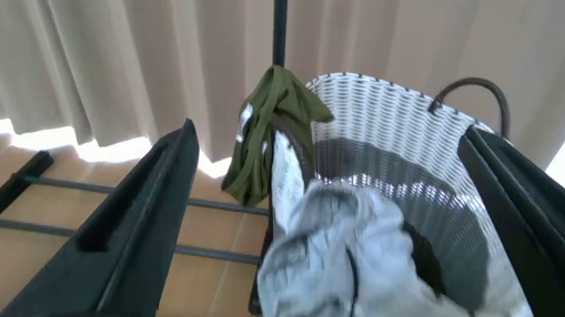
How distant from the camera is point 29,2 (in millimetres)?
866

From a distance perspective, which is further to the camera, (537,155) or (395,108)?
(537,155)

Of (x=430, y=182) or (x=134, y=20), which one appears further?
(x=134, y=20)

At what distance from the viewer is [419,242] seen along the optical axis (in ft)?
2.216

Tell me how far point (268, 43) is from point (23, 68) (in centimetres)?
64.0

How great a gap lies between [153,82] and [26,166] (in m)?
0.418

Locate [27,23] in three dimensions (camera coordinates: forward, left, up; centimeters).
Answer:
(89.9, 61.8, 32.8)

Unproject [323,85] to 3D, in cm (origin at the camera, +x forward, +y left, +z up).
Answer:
(71.4, -8.3, 14.6)

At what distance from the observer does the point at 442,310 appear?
1.111ft

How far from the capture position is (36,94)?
101.5 centimetres

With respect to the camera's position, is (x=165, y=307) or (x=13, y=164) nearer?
(x=165, y=307)

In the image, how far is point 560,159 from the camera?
0.812 m

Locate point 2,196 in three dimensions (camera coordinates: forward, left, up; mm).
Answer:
(937, 697, -95)

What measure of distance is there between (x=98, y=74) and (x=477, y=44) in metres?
0.979

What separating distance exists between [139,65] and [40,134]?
423 mm

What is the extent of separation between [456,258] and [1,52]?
113.2 cm

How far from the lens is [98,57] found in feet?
3.057

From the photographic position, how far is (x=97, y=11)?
33.99 inches

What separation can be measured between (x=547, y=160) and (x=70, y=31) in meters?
1.194

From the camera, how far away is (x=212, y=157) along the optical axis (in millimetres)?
1062

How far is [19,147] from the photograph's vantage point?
42.86 inches
